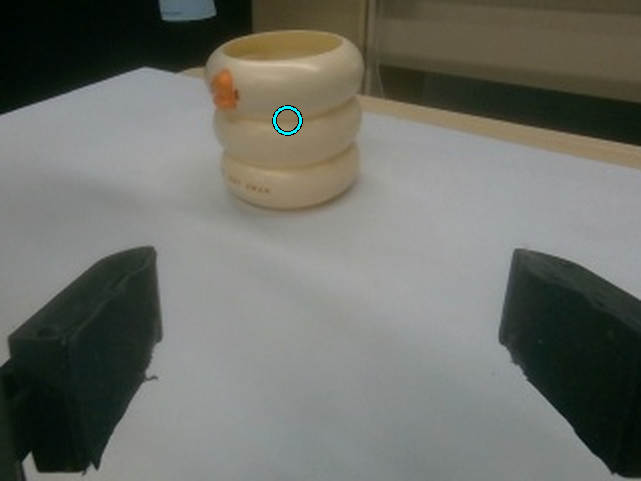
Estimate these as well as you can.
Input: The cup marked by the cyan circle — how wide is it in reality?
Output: 9.4 centimeters
